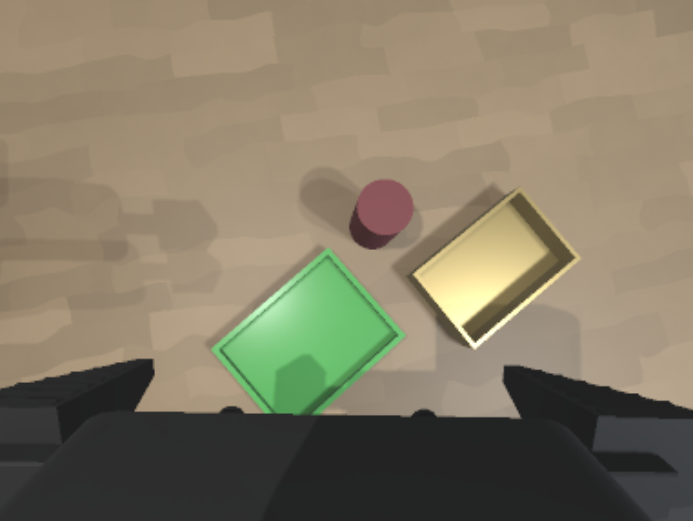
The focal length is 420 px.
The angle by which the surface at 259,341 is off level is 0 deg.
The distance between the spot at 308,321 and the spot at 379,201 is 11.2 centimeters.
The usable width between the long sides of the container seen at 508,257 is 6.4 centimeters.
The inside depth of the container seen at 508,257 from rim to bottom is 2.2 centimeters.
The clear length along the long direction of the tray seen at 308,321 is 10.8 centimeters.
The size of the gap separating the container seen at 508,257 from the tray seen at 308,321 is 3.1 centimeters.
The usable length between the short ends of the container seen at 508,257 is 10.0 centimeters.
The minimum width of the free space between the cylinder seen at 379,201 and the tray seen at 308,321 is 2.0 centimeters.
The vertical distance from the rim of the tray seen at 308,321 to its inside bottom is 0.9 centimeters.
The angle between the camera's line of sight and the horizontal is 83 deg.
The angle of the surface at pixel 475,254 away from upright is 90 deg.
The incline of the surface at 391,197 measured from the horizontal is 0 deg.
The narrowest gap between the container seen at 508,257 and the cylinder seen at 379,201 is 2.9 centimeters.
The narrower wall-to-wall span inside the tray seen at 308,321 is 8.1 centimeters.
